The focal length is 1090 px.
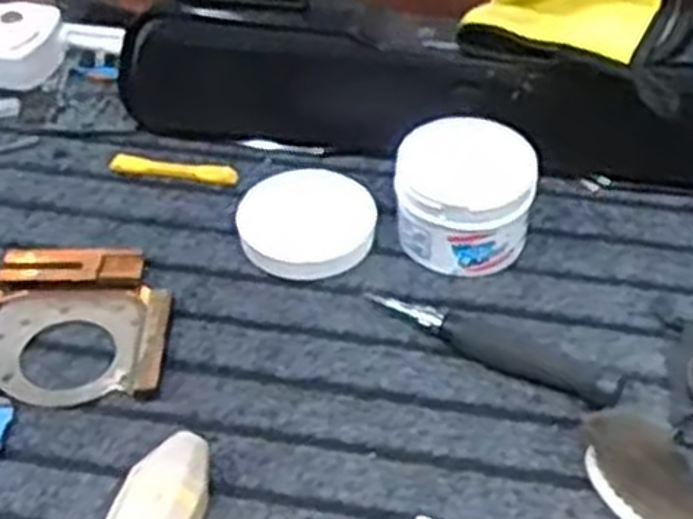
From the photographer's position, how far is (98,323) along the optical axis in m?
0.589

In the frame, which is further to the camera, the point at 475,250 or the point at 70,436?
the point at 475,250

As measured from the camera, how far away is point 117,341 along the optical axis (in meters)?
0.576

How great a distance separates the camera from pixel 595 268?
618 millimetres

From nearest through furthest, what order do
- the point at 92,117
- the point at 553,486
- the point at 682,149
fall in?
the point at 553,486, the point at 682,149, the point at 92,117

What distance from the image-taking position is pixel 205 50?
2.235 ft

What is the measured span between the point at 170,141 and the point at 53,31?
12.5 centimetres

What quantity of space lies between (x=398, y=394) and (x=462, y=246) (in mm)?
95

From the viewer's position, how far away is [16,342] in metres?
0.580

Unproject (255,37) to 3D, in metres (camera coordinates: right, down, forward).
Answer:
(-0.055, -0.134, 0.670)

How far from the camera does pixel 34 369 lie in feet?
1.862

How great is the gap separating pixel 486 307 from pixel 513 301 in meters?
0.017

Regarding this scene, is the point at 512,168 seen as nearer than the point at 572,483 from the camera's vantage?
No

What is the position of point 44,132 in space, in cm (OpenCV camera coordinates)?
(-19.7, -8.2, 72.0)

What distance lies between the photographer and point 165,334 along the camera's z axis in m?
0.577

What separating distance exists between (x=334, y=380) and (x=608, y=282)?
169 millimetres

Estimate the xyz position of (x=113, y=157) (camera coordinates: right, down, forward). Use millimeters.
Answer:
(-148, -64, 698)

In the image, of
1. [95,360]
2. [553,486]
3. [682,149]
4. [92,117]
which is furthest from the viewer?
[92,117]

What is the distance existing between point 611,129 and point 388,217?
138 mm

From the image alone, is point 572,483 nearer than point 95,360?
Yes

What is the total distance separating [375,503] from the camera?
0.504 meters

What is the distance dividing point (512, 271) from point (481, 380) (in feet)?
0.278

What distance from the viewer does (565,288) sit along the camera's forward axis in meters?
0.607
